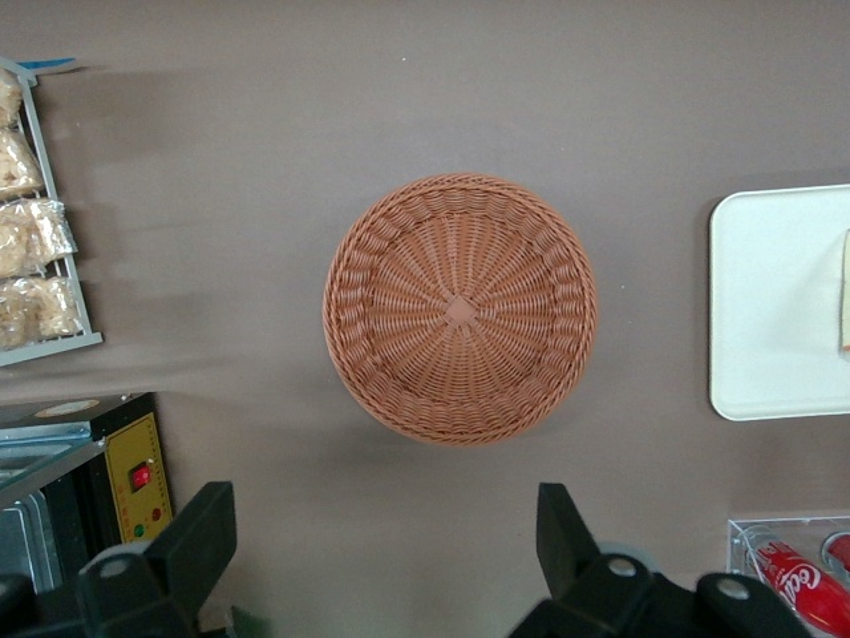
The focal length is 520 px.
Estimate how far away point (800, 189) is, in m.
0.575
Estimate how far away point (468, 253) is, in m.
0.585
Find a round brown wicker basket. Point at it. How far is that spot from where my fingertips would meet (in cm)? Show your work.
Where the fingertips would meet: pixel (390, 491), depth ≈ 16.3 cm
Round brown wicker basket: pixel (458, 313), depth ≈ 59.6 cm
Forward = object depth - fingertip depth = 59.6 - 16.3 = 43.3 cm
Right of the fingertips ≈ 4.7 cm
Down from the fingertips ≈ -6.7 cm
Straight-line distance = sqrt(forward^2 + right^2 + down^2) = sqrt(43.3^2 + 4.7^2 + (-6.7)^2) = 44.1 cm
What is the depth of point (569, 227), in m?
0.534
